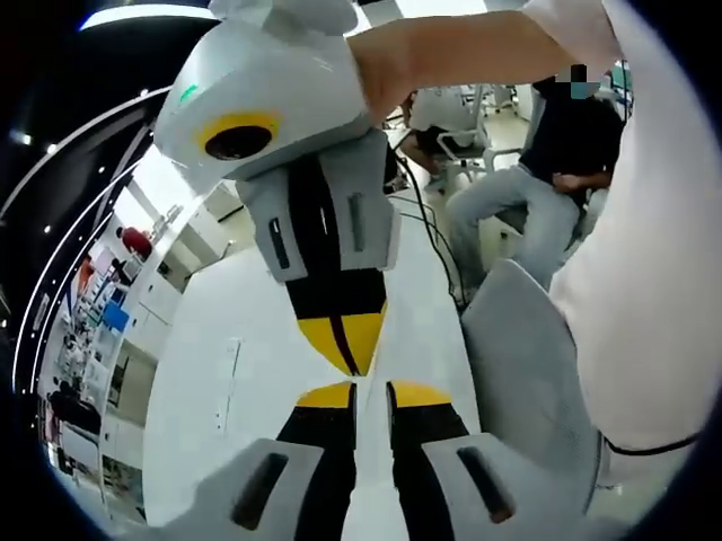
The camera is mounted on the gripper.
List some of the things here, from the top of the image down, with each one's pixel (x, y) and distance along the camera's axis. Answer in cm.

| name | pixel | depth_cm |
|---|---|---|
| white office chair | [495, 97] | 257.3 |
| white office chair | [480, 158] | 145.5 |
| white cabinet | [223, 201] | 346.2 |
| white cabinet | [203, 234] | 244.1 |
| gray chair | [521, 351] | 26.9 |

